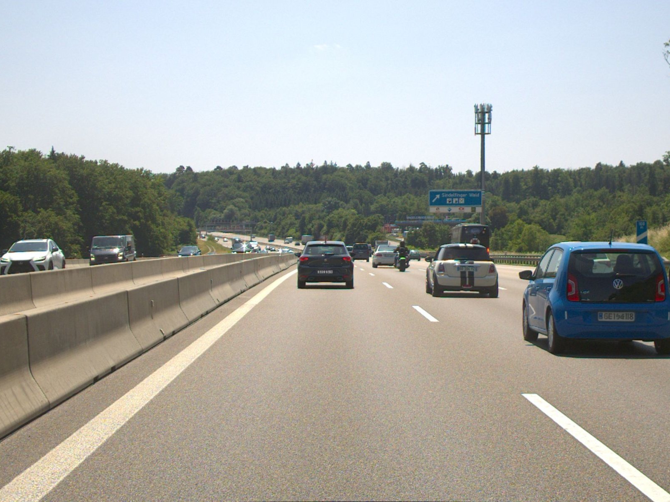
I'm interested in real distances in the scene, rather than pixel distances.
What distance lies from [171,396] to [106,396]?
1.98ft

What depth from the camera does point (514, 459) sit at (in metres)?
9.77

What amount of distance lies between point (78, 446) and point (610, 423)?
14.3 feet

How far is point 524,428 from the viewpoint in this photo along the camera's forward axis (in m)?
11.3

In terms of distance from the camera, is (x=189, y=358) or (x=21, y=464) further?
(x=189, y=358)

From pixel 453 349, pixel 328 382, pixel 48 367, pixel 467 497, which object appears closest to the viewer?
pixel 467 497

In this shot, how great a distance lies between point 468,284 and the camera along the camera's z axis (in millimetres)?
35629

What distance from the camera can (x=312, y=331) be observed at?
22632 mm

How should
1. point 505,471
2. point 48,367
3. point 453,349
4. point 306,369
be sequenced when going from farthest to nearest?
point 453,349
point 306,369
point 48,367
point 505,471

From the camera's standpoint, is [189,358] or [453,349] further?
[453,349]

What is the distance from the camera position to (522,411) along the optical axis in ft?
40.7

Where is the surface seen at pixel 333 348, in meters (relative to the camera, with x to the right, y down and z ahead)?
(-0.01, 1.32, 19.43)

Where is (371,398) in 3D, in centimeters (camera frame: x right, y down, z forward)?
(34, 136, 1330)

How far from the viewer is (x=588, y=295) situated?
17.2 m

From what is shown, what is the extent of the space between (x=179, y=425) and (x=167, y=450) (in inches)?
52.2

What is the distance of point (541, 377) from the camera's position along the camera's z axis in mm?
15320

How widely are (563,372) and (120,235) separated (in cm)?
6379

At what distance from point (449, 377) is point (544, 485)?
667 centimetres

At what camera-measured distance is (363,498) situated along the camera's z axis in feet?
27.2

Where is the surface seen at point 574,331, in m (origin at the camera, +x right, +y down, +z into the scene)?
(2.96, 0.99, 17.75)

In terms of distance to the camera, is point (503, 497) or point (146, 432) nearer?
point (503, 497)

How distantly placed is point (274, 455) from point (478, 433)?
1866mm

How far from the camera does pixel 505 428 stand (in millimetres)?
11318
